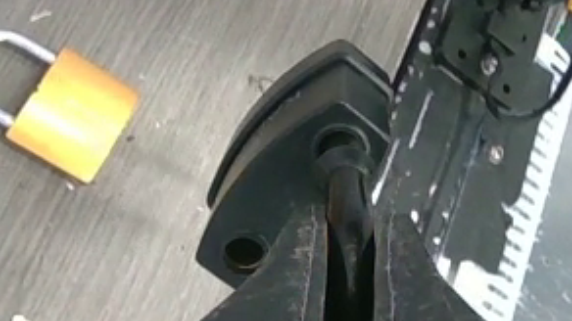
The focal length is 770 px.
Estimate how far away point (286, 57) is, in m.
0.41
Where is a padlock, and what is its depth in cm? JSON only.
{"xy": [71, 124], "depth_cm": 32.2}
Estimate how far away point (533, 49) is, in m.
0.51
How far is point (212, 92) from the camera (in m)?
0.38
